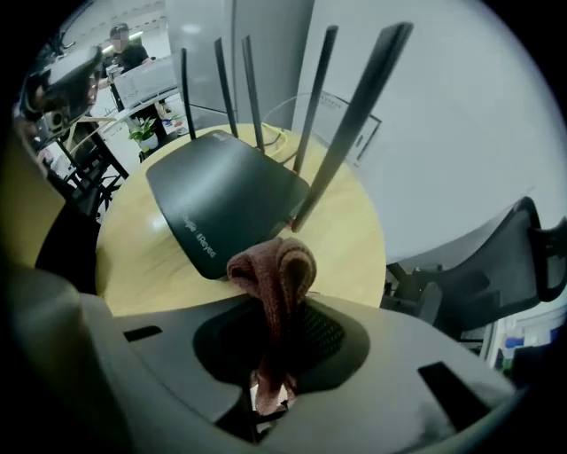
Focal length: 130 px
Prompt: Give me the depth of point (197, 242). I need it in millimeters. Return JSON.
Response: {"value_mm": 127}

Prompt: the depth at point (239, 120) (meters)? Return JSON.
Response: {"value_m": 0.496}

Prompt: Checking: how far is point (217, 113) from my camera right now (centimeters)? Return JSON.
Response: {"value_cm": 45.4}

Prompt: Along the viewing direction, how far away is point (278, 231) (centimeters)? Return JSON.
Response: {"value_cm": 17.0}

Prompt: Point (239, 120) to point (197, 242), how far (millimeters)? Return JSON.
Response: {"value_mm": 623}

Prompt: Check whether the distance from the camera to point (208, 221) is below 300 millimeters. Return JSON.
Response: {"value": true}

